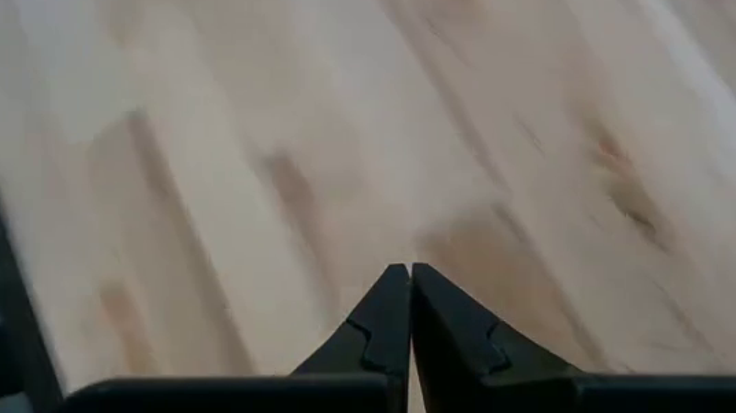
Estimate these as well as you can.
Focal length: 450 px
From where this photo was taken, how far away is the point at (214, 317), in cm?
Its depth is about 19.9 cm.
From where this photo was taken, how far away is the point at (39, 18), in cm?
Its depth is about 23.4 cm.
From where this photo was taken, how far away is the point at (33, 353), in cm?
Its depth is about 21.5 cm.
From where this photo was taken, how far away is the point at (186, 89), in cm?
Its depth is about 21.2 cm.
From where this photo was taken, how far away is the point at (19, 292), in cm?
Its depth is about 22.0 cm.
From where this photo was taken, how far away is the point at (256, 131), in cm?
Its depth is about 20.3 cm.
